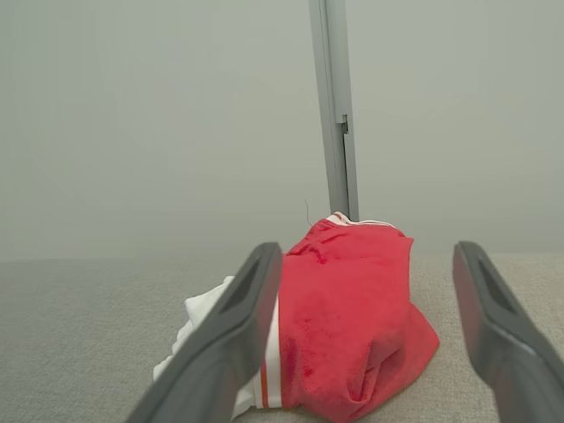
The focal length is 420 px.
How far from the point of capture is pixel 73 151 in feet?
3.121

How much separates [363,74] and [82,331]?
562 millimetres

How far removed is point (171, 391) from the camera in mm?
68

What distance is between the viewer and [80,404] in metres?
0.316

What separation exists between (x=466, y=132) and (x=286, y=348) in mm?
584

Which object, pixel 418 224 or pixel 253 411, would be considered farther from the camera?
pixel 418 224

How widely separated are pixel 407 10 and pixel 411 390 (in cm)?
61.0

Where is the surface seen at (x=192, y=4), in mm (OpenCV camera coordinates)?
(-153, -363, 780)

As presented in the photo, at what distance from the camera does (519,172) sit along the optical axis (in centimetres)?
68.2

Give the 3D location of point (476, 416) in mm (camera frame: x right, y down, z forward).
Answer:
(118, 126, 240)

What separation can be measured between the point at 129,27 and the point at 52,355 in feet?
2.114

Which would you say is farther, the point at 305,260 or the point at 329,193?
the point at 329,193

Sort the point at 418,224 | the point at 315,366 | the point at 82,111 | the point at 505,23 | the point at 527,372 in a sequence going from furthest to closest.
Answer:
the point at 82,111 → the point at 418,224 → the point at 505,23 → the point at 315,366 → the point at 527,372

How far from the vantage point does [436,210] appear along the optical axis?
0.752 meters

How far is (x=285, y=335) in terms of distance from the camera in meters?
0.254

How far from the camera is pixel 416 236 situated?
77.9cm

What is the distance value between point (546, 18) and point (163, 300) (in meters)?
0.677

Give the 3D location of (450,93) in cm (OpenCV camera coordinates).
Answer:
(28.5, -20.1, 68.2)

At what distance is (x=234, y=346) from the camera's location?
3.06 inches

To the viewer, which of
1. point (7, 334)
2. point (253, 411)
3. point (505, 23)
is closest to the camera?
point (253, 411)

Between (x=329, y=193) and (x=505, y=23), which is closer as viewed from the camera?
(x=505, y=23)

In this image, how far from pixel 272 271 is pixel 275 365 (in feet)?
0.582

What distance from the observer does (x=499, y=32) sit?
627 millimetres
